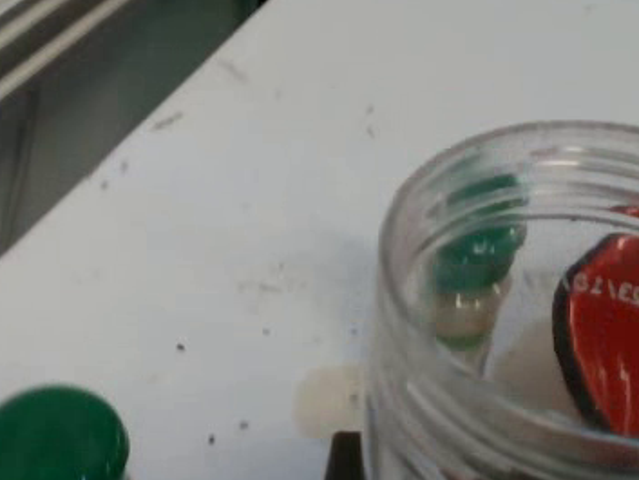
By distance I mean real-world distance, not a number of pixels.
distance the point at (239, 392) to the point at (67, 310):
8.2 centimetres
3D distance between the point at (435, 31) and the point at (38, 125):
36.0 centimetres
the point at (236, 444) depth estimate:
39.5 centimetres
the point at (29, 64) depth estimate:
66.9 centimetres
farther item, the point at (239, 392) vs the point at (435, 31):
the point at (435, 31)
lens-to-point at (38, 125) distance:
84.5 centimetres
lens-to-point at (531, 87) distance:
58.1 centimetres
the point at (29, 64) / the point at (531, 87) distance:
30.0 centimetres
